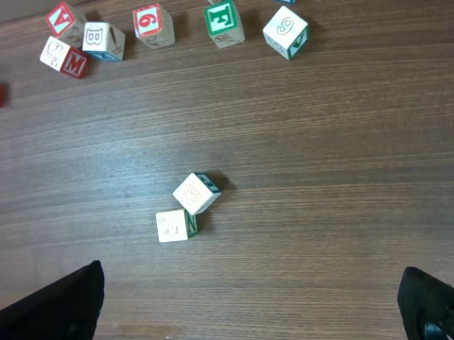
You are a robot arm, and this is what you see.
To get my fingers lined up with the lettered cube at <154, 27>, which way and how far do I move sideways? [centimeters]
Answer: left 9.9
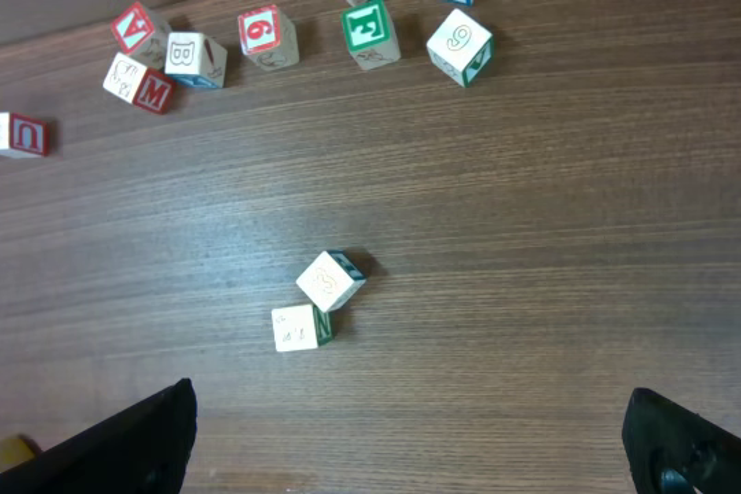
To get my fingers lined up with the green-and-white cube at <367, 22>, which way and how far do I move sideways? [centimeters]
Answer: left 3.0
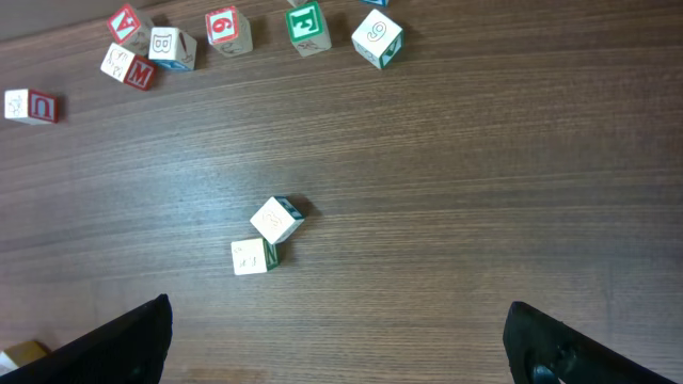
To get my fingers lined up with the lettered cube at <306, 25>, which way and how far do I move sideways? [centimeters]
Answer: left 2.8
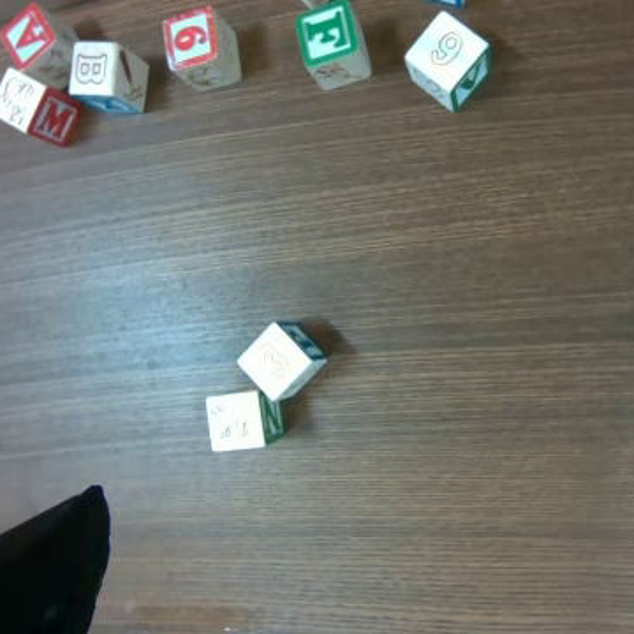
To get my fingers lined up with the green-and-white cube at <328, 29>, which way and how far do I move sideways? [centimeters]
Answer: left 3.0
